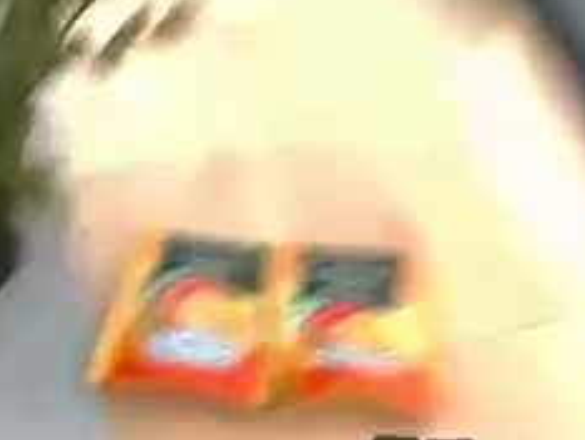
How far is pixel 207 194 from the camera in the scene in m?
0.357

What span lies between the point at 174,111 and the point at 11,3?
20.9 centimetres

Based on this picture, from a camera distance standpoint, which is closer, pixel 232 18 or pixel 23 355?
pixel 23 355

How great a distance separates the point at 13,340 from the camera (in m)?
0.301

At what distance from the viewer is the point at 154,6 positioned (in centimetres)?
44.7

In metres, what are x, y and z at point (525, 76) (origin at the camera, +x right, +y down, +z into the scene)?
(0.123, -0.074, 0.430)

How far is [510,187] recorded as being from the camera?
37.3cm

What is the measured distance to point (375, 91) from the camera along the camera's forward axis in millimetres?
413

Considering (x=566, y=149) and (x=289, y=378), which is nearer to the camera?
(x=289, y=378)

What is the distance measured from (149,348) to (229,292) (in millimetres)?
40

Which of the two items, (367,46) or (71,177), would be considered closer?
(71,177)

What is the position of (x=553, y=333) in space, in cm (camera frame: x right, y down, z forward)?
(10.5, 4.5, 31.9)

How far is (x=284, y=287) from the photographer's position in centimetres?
32.2

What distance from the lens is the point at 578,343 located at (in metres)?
0.316

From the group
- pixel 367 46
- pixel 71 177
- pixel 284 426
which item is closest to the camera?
pixel 284 426

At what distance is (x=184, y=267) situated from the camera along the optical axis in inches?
12.81

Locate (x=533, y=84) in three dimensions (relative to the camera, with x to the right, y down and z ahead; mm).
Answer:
(126, -70, 427)

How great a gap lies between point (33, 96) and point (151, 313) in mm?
134

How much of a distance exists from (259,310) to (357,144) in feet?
0.361

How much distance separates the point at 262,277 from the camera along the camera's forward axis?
1.065 feet

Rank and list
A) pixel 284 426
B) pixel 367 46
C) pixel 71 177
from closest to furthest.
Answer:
pixel 284 426 → pixel 71 177 → pixel 367 46

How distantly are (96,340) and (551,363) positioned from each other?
6.84 inches

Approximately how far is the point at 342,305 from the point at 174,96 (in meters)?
0.143
